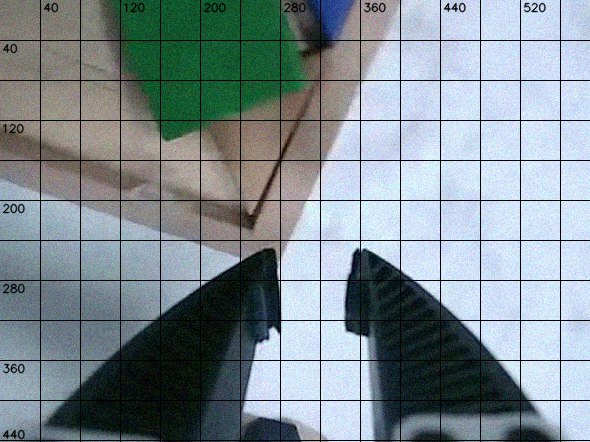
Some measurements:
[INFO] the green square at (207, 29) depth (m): 0.123
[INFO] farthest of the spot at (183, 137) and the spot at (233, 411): spot at (183, 137)
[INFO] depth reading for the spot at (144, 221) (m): 0.157
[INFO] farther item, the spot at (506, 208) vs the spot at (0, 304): spot at (0, 304)
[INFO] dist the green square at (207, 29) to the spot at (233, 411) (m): 0.079
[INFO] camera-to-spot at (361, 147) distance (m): 0.148
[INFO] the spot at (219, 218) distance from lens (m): 0.154
